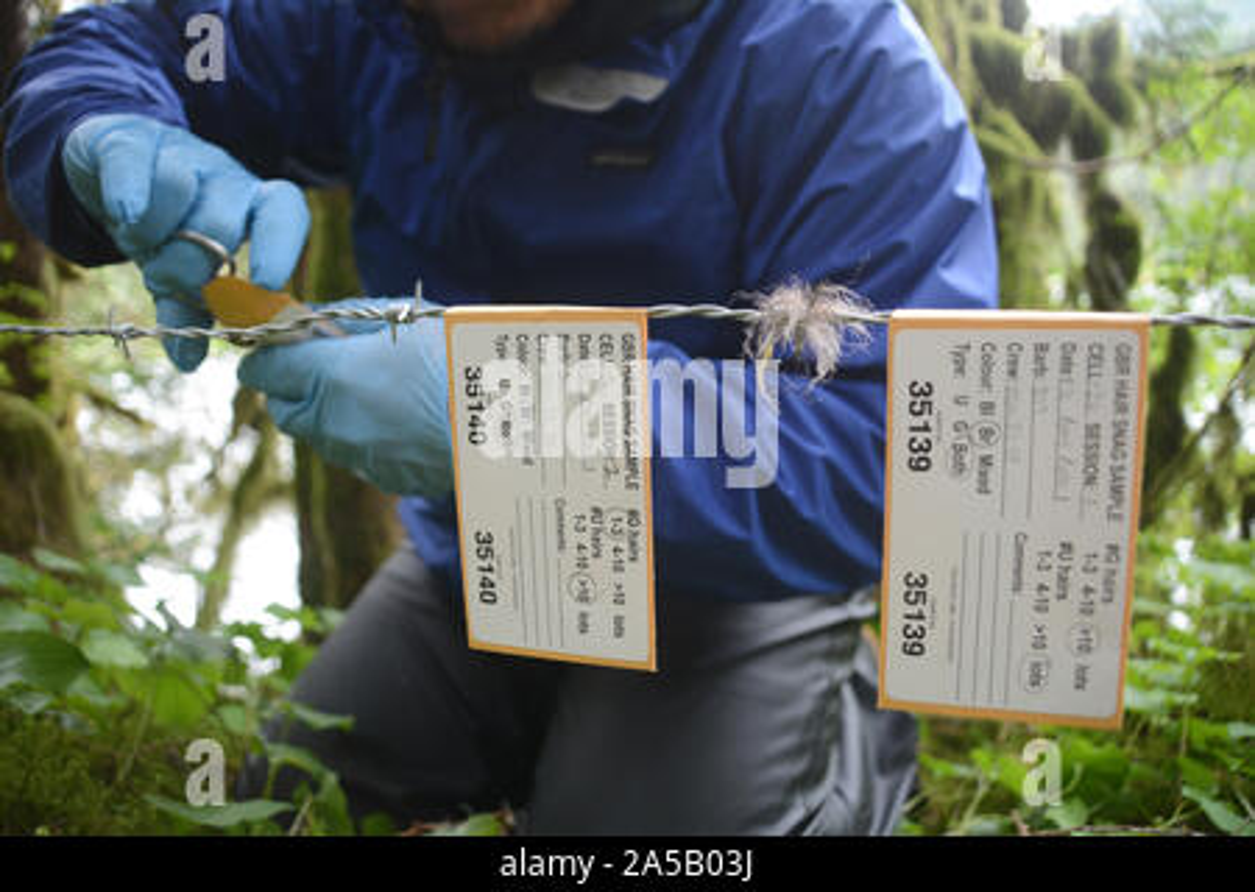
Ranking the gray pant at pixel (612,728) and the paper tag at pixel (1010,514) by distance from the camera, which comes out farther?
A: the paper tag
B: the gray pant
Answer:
B
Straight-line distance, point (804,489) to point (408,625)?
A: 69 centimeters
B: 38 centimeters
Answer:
B
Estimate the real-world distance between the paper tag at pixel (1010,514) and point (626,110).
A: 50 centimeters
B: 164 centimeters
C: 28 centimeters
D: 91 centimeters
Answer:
C
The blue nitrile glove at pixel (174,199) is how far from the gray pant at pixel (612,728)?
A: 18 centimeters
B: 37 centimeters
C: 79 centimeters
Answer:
B
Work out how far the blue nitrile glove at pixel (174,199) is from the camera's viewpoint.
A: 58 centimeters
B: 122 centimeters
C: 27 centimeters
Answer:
A
